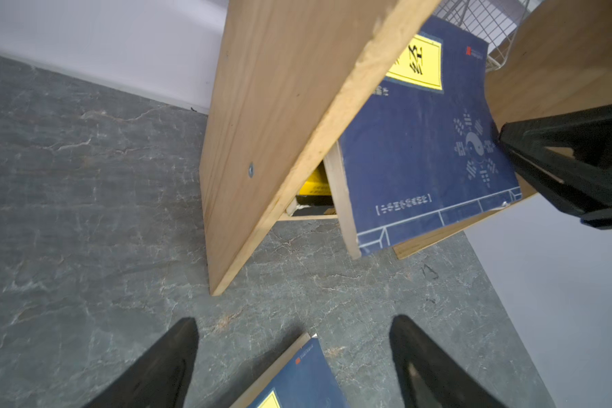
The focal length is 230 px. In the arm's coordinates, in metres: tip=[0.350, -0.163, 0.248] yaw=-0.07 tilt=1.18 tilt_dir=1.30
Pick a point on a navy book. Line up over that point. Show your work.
Navy book: at (429, 172)
Spot straight below the gripper: (201, 373)
Gap right in the picture ≈ 0.076 m
Gap up in the picture ≈ 0.079 m
Picture right, in the arm's axes = (cos(yaw), sin(yaw)) = (cos(-0.07), sin(-0.07)) = (0.998, -0.070)
Picture up, in the arm's axes = (-sin(yaw), cos(yaw)) = (0.070, 0.998)
Move = gap right × picture right + gap up × picture up = 0.076 × (0.998, -0.070) + 0.079 × (0.070, 0.998) = (0.081, 0.074) m
New position = tip + move = (0.350, -0.163) + (0.081, 0.074) = (0.431, -0.089) m
Length of the move = √(0.081² + 0.074²) = 0.110 m
Lined up before moving (within 0.02 m)? 0.110 ≥ 0.02, so no
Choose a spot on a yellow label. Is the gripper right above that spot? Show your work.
Yellow label: at (415, 68)
Spot straight below the gripper: (201, 373)
Gap right in the picture ≈ 0.061 m
Gap up in the picture ≈ 0.137 m
Picture right, in the arm's axes = (cos(yaw), sin(yaw)) = (cos(-0.07), sin(-0.07)) = (0.998, -0.070)
Picture up, in the arm's axes = (-sin(yaw), cos(yaw)) = (0.070, 0.998)
Move = gap right × picture right + gap up × picture up = 0.061 × (0.998, -0.070) + 0.137 × (0.070, 0.998) = (0.070, 0.132) m
New position = tip + move = (0.350, -0.163) + (0.070, 0.132) = (0.420, -0.031) m
Length of the move = √(0.070² + 0.132²) = 0.149 m
Lined up (within 0.02 m)? 0.149 ≥ 0.02, so no
